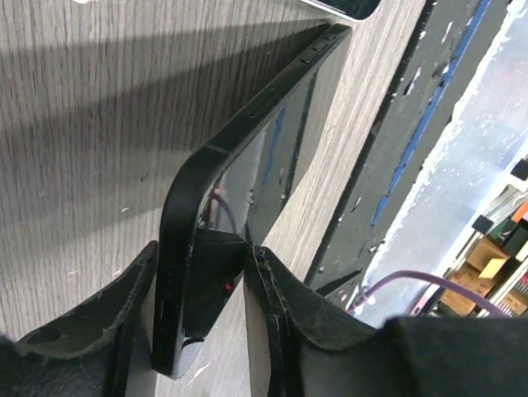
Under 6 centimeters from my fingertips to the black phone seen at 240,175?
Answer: yes
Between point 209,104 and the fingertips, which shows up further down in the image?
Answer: the fingertips
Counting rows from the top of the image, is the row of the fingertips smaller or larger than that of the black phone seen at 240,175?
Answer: larger
